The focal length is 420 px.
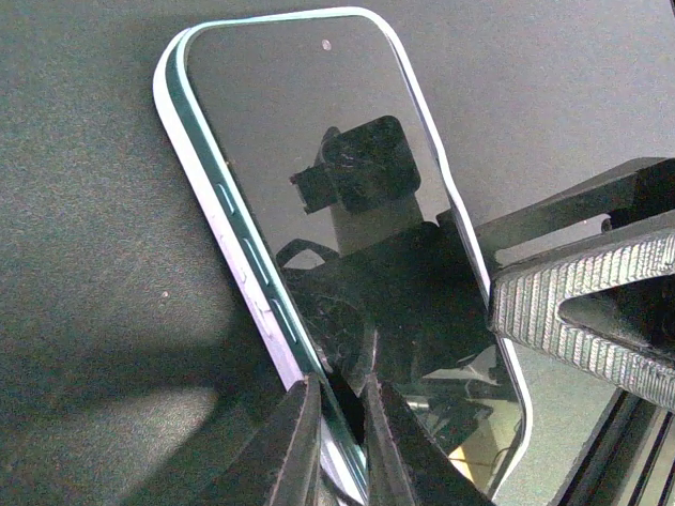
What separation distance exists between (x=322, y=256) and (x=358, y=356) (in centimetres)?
2.5

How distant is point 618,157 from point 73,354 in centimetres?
30.2

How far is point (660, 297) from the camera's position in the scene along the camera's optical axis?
0.115 meters

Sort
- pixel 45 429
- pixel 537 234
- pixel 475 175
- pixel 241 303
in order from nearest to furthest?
pixel 45 429
pixel 241 303
pixel 537 234
pixel 475 175

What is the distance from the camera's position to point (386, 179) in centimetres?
11.5

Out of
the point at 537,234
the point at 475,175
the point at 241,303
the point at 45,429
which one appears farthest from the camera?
the point at 475,175

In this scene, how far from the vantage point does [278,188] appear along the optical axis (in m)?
0.094

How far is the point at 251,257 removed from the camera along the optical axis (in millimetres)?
87

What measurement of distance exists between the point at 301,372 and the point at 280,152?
49 mm

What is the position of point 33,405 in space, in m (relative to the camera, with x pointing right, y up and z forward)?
(-0.055, -0.028, 0.075)

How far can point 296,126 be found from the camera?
100 millimetres

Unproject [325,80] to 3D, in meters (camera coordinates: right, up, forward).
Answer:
(-0.003, 0.044, 0.108)

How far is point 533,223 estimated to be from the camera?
0.142 m

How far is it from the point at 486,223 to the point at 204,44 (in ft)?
0.391

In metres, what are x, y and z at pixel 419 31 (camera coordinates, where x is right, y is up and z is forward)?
(0.030, 0.081, 0.153)

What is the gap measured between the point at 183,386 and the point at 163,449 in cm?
1.3

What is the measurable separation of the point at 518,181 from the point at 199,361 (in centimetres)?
15.3

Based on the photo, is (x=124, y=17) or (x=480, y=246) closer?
(x=124, y=17)

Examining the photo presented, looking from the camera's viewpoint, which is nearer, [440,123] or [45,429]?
[45,429]

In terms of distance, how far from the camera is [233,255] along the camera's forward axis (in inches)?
3.45

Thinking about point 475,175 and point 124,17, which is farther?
point 475,175

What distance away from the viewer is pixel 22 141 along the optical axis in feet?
0.258

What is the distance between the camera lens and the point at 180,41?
96mm
